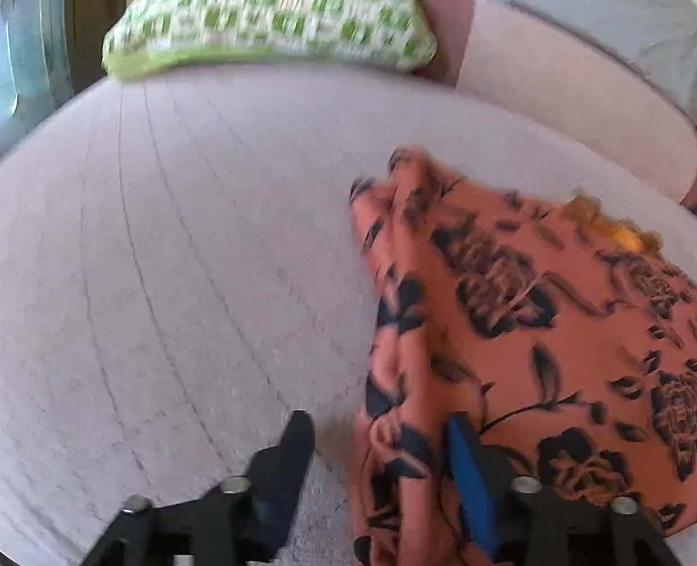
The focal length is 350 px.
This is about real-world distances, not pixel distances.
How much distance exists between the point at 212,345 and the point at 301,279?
5.5 cm

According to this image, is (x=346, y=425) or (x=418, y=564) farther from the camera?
(x=346, y=425)

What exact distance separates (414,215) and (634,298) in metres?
0.174

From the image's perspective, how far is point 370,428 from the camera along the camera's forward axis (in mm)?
113

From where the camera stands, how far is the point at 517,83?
1.718 feet

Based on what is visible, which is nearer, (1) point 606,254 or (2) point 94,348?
(2) point 94,348

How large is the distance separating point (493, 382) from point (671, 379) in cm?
14.1

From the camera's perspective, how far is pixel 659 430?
0.120 metres

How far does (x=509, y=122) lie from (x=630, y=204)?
22.4 centimetres

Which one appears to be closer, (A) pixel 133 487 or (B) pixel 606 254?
(A) pixel 133 487

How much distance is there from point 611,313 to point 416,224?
0.137 metres

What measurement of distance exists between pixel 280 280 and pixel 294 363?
0.046m

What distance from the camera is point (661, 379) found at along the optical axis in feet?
0.458

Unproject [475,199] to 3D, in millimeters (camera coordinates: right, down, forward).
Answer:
(85, -59, 221)

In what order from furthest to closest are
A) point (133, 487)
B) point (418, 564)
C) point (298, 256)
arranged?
point (298, 256) → point (133, 487) → point (418, 564)

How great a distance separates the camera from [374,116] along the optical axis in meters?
0.333

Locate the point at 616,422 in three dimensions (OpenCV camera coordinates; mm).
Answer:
(133, 65, 122)

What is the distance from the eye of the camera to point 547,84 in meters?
0.508

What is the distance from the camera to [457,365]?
13.3 centimetres

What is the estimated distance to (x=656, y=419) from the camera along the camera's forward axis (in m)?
0.124

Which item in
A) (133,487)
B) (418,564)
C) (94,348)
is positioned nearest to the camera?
(418,564)

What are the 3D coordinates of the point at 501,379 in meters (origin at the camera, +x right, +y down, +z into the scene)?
(0.065, 0.040, 0.133)

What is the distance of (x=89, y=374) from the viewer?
0.125 m
